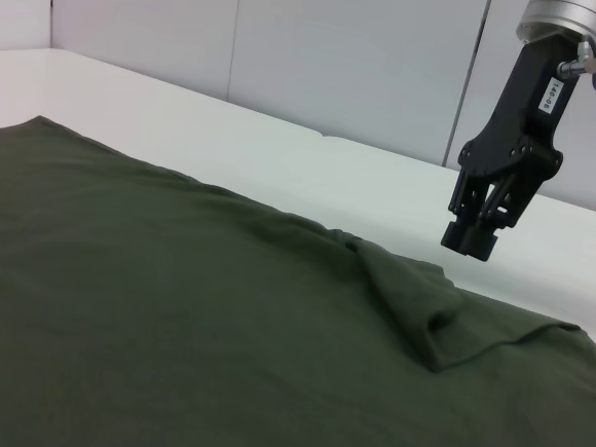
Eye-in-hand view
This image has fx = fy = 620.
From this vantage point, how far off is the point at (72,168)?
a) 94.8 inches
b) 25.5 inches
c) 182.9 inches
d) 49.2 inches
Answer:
b)
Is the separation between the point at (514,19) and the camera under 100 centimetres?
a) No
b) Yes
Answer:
b)
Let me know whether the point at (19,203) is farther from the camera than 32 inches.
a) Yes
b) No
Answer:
b)
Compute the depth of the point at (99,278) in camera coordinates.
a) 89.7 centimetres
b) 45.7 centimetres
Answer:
b)
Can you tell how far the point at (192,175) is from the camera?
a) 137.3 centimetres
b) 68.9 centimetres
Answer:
b)
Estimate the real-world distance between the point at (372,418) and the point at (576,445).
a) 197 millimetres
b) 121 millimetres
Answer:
b)
